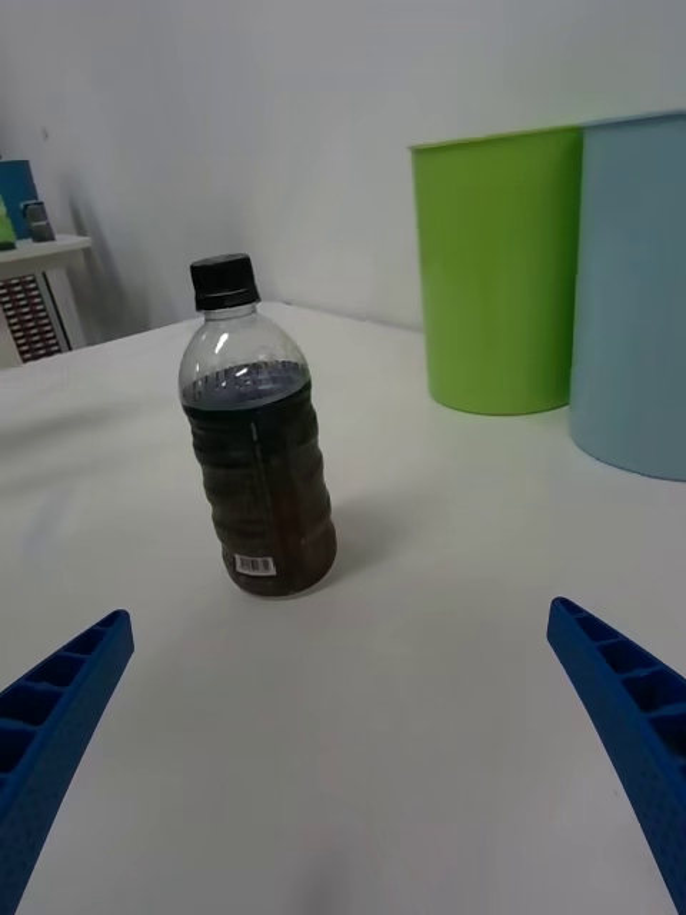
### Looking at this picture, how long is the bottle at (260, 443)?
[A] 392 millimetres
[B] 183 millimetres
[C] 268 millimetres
[B]

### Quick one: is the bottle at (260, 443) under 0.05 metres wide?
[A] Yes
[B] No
[B]

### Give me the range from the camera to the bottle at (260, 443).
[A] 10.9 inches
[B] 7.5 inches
[A]

